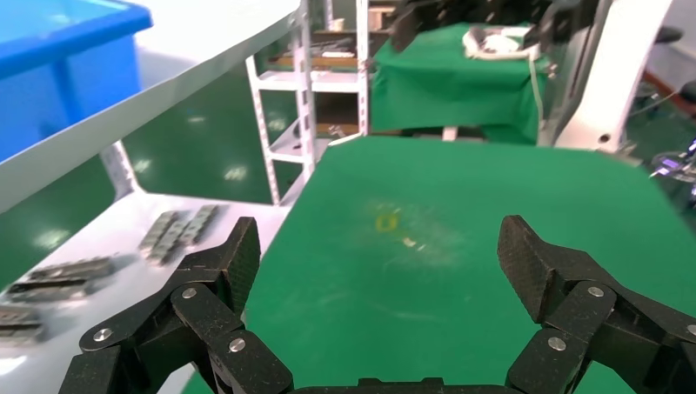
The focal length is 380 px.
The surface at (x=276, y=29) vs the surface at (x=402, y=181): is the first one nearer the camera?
yes
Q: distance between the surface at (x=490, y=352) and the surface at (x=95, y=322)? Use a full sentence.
The surface at (x=490, y=352) and the surface at (x=95, y=322) sit about 55.5 cm from each other.
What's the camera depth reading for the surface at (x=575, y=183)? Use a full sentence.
The image puts the surface at (x=575, y=183) at a depth of 65.5 cm.
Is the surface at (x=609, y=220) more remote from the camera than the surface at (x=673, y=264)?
yes
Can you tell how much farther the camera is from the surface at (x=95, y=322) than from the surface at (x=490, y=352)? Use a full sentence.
The extra depth of the surface at (x=95, y=322) over the surface at (x=490, y=352) is 17.0 cm.
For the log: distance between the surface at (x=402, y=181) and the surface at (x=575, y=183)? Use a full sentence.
From the surface at (x=402, y=181) to the surface at (x=575, y=183) it is 30.2 cm.
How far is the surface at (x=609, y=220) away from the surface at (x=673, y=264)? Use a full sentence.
The straight-line distance between the surface at (x=609, y=220) and the surface at (x=673, y=264) is 10.0 cm.
